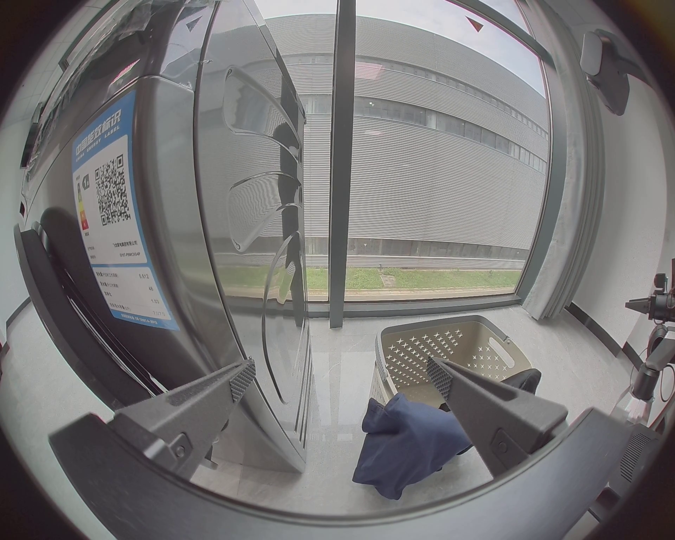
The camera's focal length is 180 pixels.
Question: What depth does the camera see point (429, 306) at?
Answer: Depth: 101 cm.

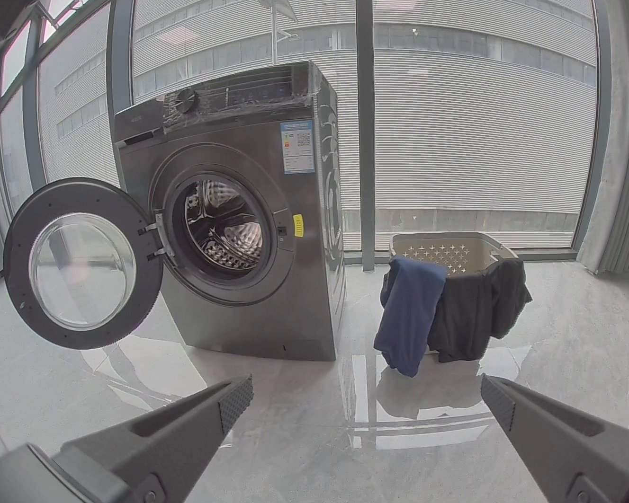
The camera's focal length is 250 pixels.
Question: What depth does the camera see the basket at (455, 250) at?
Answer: Depth: 80 cm.

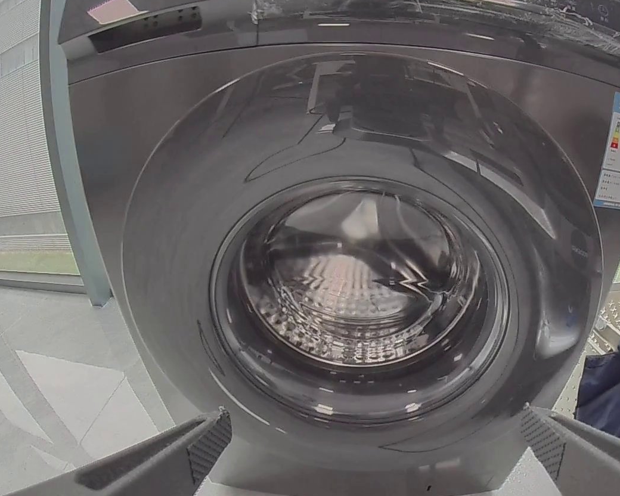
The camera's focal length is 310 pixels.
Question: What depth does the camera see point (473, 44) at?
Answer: Depth: 18 cm.

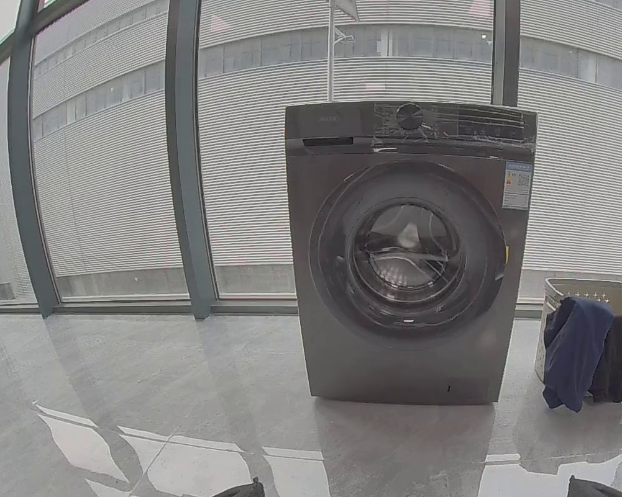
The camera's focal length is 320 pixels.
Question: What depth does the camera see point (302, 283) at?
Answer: Depth: 87 cm.

